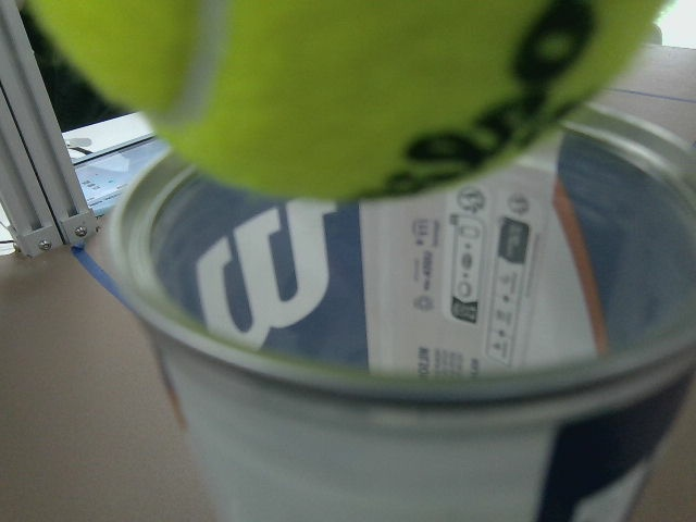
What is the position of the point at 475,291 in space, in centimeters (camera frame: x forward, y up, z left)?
(16.9, -1.0, -4.3)

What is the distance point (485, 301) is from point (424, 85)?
0.098 meters

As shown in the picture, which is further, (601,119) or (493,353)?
(601,119)

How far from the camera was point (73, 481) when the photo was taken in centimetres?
27.0

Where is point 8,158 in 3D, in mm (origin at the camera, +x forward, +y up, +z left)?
(414, 86, 280)

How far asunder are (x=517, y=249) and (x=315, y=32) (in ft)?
0.358

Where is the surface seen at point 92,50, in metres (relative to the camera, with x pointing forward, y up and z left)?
(0.074, 0.031, 0.038)

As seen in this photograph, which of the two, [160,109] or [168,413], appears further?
[168,413]

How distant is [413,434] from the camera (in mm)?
90

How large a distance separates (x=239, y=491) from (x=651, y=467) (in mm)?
234

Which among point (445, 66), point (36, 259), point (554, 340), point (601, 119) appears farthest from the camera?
point (36, 259)

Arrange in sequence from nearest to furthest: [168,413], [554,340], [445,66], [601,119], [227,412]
[445,66] < [227,412] < [554,340] < [601,119] < [168,413]

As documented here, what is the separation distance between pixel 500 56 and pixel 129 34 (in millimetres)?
59

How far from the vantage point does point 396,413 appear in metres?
0.090

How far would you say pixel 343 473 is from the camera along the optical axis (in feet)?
0.314

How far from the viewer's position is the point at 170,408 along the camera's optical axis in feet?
1.015

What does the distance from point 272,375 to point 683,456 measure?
10.55 inches

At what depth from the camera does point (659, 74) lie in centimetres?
88.2

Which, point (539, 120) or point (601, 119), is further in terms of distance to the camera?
point (601, 119)

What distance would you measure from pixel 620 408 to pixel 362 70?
8.9cm

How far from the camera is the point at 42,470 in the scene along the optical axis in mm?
276

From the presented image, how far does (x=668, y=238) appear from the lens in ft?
0.487

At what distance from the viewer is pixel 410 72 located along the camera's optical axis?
0.083 metres
